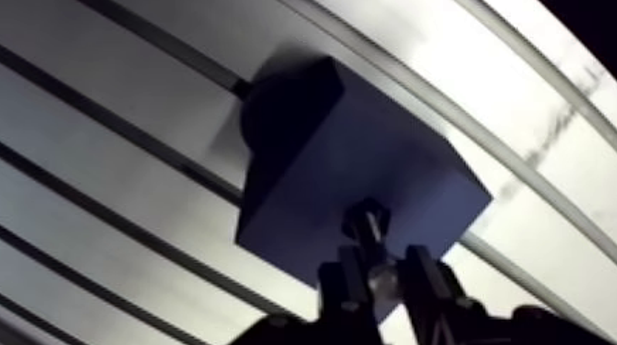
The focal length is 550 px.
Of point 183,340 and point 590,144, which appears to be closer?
point 590,144

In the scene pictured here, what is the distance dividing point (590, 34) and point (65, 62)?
26.8cm

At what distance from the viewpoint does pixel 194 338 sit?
0.322 m

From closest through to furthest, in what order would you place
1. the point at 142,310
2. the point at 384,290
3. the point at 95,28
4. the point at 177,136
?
the point at 384,290 → the point at 95,28 → the point at 177,136 → the point at 142,310

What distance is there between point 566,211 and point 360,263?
0.192 m

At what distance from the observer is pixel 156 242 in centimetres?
29.4

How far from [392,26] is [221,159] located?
107mm

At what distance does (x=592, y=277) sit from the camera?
1.011 feet

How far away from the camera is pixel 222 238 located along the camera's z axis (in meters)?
0.290

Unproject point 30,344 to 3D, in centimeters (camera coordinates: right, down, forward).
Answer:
(-18.8, 11.4, 31.9)

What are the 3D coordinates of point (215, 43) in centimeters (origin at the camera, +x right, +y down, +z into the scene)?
(-4.3, -6.1, 24.9)

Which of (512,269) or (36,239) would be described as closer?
(36,239)

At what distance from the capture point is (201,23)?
0.245 metres

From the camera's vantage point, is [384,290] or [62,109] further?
[62,109]

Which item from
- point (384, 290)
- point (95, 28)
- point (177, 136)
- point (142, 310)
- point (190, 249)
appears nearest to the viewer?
point (384, 290)

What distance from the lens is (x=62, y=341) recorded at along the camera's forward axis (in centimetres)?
31.9

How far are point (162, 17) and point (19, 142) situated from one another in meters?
0.105

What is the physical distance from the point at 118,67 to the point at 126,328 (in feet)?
0.529

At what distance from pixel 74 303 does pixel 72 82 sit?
13.8cm

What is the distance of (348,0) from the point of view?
24.4 cm

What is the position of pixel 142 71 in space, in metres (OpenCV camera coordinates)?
(-0.080, -0.050, 0.253)

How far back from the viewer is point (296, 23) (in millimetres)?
248

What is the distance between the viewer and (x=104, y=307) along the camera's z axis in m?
0.306
